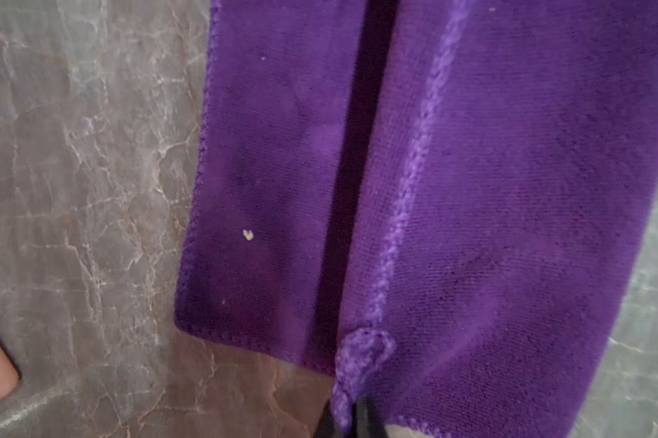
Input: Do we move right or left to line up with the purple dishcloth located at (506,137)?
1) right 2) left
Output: 1
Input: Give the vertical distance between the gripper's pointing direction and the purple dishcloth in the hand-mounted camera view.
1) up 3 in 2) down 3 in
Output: 1
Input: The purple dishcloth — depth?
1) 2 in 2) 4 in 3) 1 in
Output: 2
